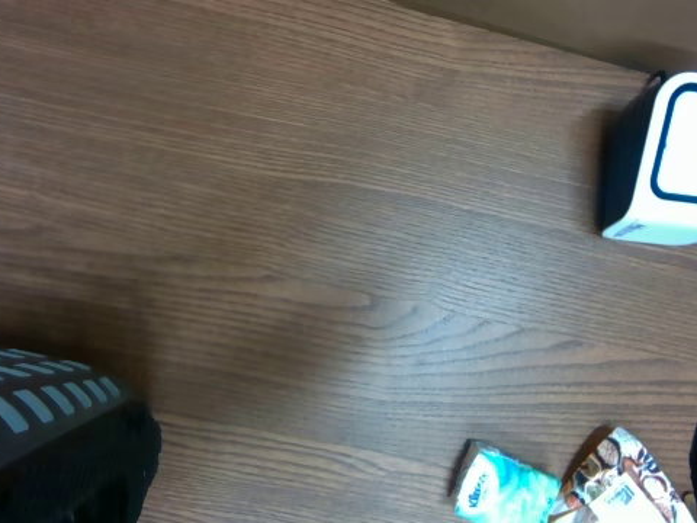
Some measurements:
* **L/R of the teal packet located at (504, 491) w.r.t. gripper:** right
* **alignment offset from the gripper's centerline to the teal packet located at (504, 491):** right 8.2 centimeters; down 24.5 centimeters
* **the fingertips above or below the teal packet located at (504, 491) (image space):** above
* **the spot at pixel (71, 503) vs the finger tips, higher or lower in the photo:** lower
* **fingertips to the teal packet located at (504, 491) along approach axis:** 17.6 centimeters
